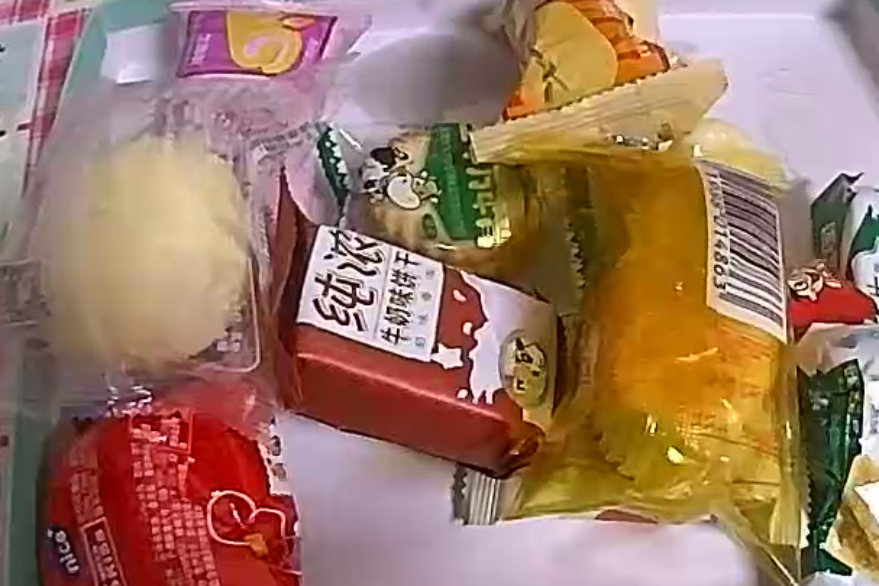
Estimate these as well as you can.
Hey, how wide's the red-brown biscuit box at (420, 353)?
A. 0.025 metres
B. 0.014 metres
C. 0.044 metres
C.
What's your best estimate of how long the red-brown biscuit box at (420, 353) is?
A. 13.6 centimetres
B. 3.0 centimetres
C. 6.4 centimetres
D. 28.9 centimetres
C.
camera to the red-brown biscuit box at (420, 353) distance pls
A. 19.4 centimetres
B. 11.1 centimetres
A.
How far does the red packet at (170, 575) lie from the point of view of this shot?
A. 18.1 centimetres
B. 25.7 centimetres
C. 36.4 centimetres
A.
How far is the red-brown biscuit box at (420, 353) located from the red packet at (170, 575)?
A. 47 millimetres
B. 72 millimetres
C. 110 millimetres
B.
